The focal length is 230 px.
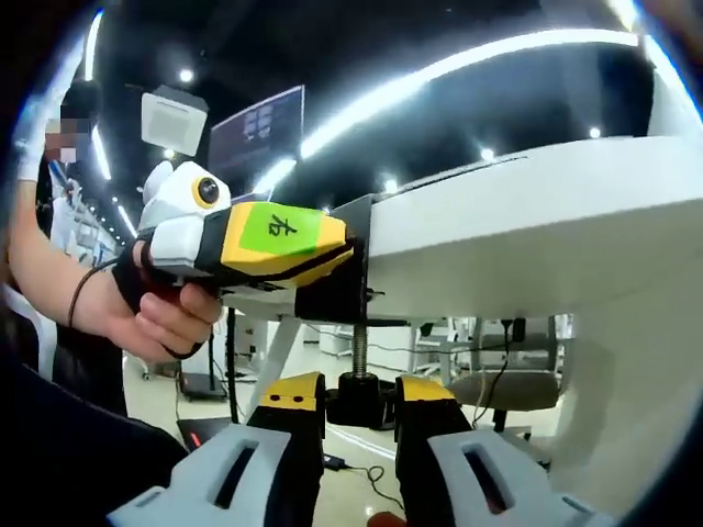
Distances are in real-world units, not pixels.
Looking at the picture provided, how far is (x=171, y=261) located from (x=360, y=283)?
0.284 ft

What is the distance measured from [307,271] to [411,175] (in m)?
3.682

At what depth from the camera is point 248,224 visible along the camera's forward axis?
3.11 inches

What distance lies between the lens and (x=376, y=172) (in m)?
3.487

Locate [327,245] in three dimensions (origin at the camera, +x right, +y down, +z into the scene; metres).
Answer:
(-0.012, -0.007, 0.083)

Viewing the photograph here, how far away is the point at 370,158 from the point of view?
318.4cm

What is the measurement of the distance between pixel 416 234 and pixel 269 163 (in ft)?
3.161

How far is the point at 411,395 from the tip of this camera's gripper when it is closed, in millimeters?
48

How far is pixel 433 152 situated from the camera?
287.3 centimetres

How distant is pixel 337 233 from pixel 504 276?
0.249ft

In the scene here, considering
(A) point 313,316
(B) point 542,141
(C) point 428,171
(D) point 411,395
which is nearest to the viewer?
(D) point 411,395

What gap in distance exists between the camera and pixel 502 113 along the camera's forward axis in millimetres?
1954

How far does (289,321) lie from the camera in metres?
0.612

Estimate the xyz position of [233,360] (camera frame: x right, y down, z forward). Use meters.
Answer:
(-0.512, 0.387, 0.764)

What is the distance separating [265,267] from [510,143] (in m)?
3.441

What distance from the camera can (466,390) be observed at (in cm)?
74.1

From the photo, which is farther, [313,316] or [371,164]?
[371,164]

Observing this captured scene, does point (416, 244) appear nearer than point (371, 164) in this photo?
Yes

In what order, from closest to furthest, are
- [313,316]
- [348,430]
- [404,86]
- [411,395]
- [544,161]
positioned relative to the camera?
1. [544,161]
2. [411,395]
3. [313,316]
4. [348,430]
5. [404,86]

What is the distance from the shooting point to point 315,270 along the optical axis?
96 mm

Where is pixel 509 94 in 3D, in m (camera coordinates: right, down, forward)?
(1.647, -1.893, 1.671)

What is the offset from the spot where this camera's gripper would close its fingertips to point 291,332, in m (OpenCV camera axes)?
(-0.208, 0.136, 0.482)

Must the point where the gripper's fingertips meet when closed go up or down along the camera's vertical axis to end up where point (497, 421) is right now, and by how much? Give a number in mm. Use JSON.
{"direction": "down", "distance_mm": 625}

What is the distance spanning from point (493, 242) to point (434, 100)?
112.05 inches

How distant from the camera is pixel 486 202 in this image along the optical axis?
6.1 centimetres

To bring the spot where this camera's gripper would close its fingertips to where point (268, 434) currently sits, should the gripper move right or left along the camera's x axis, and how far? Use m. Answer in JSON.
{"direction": "left", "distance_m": 0.040}

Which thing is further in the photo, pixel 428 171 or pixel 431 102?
pixel 428 171
